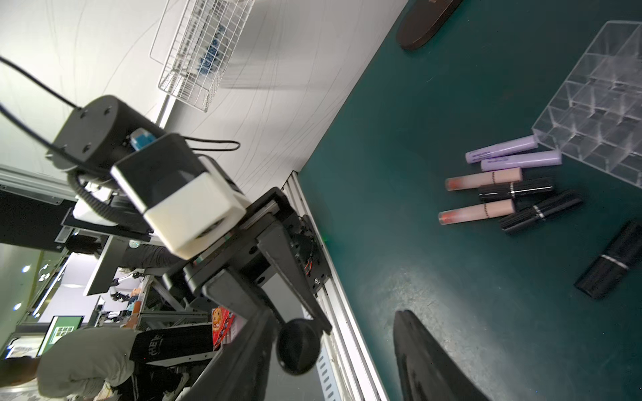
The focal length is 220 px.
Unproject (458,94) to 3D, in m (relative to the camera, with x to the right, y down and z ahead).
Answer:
(0.233, -0.169, 0.402)

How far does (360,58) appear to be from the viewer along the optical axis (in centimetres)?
64.9

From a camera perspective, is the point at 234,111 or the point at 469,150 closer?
the point at 469,150

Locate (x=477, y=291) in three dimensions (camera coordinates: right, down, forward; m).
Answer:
(0.193, 0.116, 0.291)

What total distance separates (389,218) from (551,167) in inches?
9.06

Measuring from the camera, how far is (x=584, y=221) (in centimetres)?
24.1

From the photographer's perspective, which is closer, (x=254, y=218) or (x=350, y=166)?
(x=254, y=218)

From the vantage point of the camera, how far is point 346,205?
0.526m

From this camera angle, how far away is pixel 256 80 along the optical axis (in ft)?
1.956

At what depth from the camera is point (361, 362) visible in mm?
375

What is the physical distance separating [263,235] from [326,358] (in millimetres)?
375

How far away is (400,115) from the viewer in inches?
19.41

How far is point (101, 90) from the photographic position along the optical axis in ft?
1.648

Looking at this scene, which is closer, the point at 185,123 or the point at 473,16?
the point at 473,16

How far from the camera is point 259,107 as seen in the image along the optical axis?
0.635 meters

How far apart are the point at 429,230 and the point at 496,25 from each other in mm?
355

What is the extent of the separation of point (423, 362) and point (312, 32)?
2.216 ft

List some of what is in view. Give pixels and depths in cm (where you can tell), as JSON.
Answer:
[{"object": "loose lipsticks", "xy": [514, 189], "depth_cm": 28.8}, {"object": "organizer", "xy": [587, 104]}]
